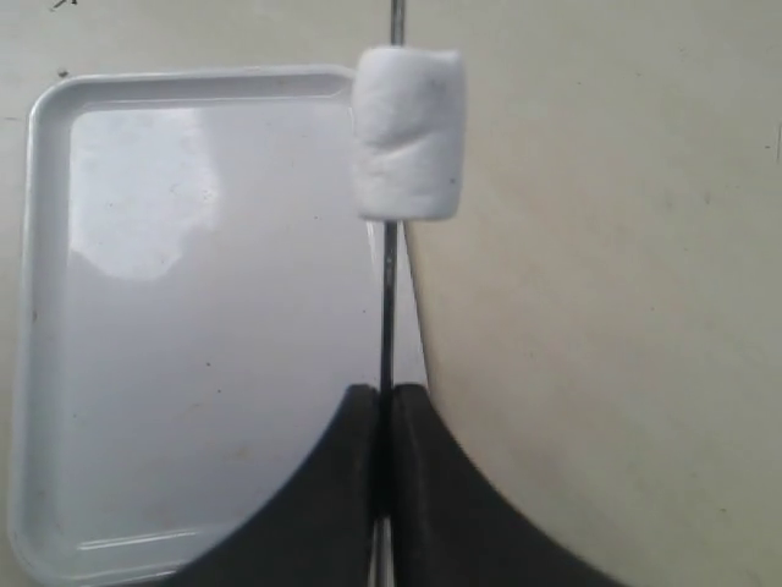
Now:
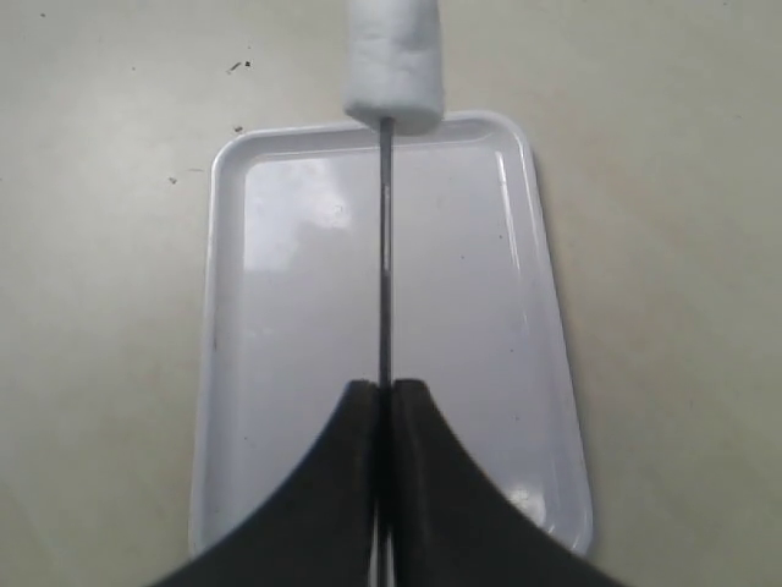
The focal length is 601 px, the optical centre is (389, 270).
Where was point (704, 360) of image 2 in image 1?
[545, 314]
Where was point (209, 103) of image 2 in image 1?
[28, 43]
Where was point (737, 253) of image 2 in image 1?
[576, 213]
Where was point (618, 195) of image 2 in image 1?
[470, 156]
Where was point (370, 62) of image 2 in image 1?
moved
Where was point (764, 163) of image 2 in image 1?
[602, 128]
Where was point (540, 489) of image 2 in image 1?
hidden
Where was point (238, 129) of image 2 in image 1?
[63, 73]
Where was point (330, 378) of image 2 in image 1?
[171, 346]
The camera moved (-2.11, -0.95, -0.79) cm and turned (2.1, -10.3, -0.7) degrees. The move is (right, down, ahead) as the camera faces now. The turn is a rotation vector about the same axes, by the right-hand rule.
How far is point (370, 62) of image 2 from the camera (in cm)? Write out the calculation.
Same point in image 1: it moved, so can't triangulate
Depth: about 10.5 cm
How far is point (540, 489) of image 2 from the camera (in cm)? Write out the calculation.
Same point in image 1: hidden, so can't triangulate
Depth: about 29.6 cm
